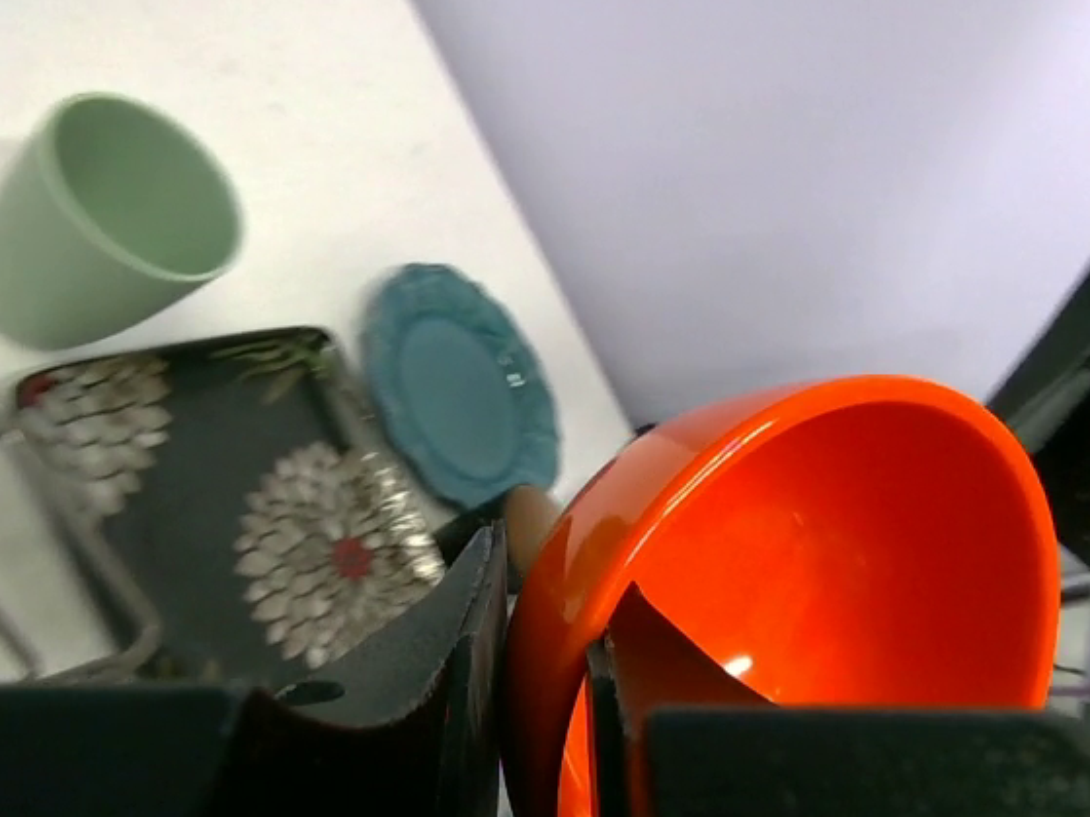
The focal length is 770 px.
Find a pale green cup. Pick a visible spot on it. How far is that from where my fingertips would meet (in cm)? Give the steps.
Where the fingertips would meet: at (551, 548), depth ≈ 14.9 cm
Pale green cup: at (114, 219), depth ≈ 34.6 cm
Forward = object depth - fingertip depth = 34.6 - 14.9 = 19.7 cm
Right of the fingertips ≈ -20.8 cm
Down from the fingertips ≈ -12.7 cm
Total distance = √(forward² + right² + down²) = √(19.7² + (-20.8)² + (-12.7)²) = 31.3 cm
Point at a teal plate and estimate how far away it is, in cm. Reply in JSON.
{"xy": [453, 373], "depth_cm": 58.4}
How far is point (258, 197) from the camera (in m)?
0.48
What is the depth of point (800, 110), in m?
0.69
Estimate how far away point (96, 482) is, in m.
0.33
